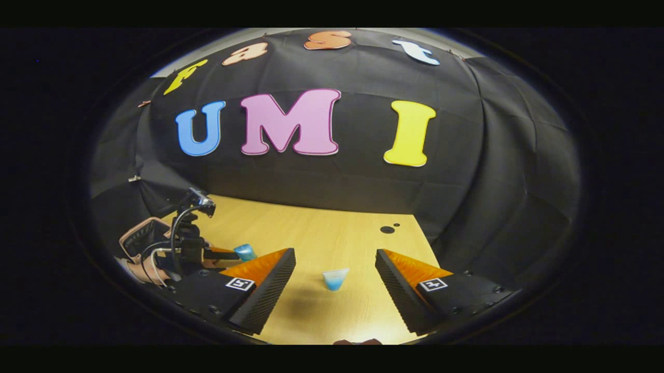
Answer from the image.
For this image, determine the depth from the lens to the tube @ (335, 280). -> 28.8 cm
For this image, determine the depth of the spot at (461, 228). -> 54.0 cm
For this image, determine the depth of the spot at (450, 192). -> 54.4 cm
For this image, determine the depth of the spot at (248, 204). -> 66.8 cm
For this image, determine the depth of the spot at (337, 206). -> 65.4 cm
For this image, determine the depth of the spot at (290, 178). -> 60.2 cm
